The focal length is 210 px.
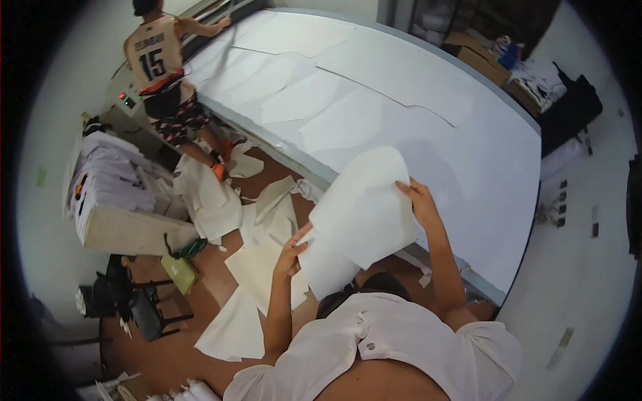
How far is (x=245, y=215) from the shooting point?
146.2cm

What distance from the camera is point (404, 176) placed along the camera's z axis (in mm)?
417

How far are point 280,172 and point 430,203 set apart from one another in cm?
130.3

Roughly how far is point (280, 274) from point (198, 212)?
4.372 ft

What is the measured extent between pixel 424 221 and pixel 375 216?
0.109 m

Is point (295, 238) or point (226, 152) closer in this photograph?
point (295, 238)

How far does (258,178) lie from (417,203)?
1.356 metres

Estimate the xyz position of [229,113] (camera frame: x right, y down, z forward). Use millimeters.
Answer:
(-512, -477, 866)

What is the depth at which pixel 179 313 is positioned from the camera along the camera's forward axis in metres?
1.426

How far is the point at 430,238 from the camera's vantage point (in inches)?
15.80

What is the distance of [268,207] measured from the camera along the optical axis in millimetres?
1406

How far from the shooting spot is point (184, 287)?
1.372 metres

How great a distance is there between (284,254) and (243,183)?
4.062 ft

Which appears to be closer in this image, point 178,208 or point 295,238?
point 295,238

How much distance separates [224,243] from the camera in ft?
4.746

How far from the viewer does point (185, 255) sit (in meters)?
1.351

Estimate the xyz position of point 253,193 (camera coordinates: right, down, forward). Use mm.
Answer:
(-595, -109, 1499)

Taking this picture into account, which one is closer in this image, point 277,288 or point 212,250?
point 277,288

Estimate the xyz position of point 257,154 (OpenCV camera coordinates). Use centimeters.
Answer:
(-58.7, -42.5, 153.8)

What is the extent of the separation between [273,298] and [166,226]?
4.677ft

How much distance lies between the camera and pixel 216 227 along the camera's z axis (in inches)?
55.56
